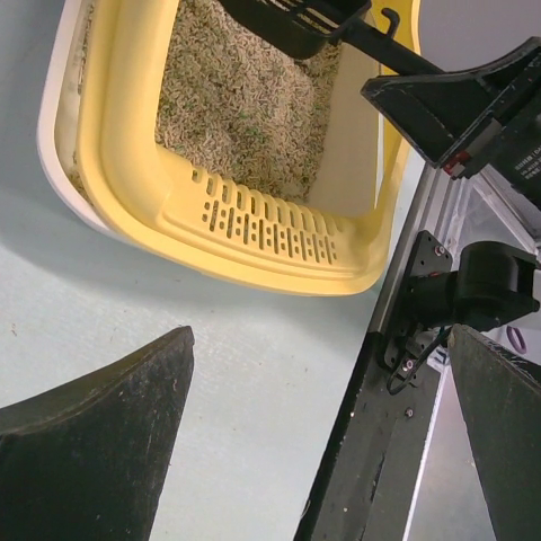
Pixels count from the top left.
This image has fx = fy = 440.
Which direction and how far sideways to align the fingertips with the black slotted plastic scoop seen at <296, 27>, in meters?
0.016 m to the left
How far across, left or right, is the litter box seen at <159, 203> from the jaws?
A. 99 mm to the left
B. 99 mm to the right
A.
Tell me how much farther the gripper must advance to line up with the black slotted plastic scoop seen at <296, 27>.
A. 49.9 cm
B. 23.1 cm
B.
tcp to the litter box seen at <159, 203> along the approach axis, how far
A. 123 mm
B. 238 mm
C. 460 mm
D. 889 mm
A.
